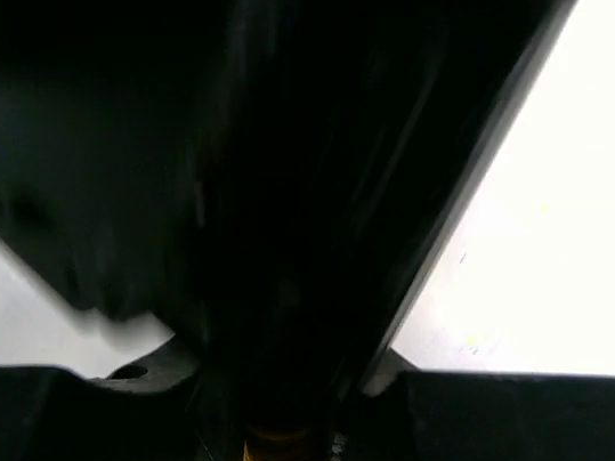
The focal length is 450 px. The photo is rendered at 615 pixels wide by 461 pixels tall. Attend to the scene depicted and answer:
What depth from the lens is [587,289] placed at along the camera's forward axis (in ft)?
0.579

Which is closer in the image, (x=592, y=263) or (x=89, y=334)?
(x=89, y=334)

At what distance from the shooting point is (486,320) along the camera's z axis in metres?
0.171

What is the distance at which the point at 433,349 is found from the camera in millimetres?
169

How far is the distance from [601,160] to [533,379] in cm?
17.2

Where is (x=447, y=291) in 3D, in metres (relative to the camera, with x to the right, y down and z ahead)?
(0.052, 0.023, 0.168)

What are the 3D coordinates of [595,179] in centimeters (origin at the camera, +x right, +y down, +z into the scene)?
(11.0, -1.9, 17.2)

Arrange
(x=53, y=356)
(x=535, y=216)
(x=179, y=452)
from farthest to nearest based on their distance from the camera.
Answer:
1. (x=535, y=216)
2. (x=53, y=356)
3. (x=179, y=452)

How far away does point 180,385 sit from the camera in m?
0.064

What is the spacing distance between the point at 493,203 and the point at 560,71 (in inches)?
2.14

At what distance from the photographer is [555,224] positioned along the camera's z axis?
0.562 ft

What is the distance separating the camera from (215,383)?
0.084 m

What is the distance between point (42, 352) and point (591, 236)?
0.673 feet

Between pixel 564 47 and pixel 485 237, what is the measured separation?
75 mm

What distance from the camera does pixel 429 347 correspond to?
0.555ft

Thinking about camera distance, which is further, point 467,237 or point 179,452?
point 467,237

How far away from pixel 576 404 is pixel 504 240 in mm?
148

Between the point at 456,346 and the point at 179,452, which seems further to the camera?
the point at 456,346

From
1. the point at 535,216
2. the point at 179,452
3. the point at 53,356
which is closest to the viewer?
the point at 179,452

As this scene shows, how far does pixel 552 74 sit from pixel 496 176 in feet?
0.139

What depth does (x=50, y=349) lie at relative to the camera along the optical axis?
14.9cm

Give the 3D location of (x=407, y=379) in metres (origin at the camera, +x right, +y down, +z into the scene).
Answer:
(0.008, 0.012, 0.036)

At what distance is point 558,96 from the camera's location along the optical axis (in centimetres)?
16.6
